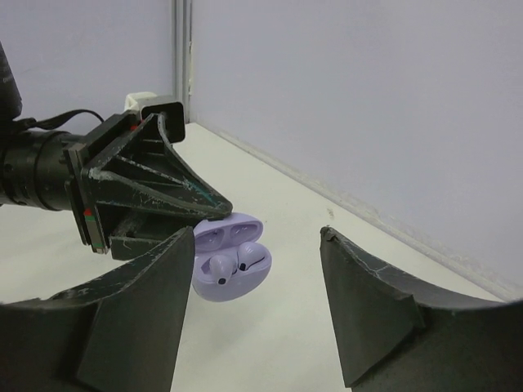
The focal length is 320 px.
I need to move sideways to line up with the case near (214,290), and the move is 0.025m to the left.
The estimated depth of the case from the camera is 0.179m.
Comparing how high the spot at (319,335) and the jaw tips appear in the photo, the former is lower.
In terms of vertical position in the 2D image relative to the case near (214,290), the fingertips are further up.
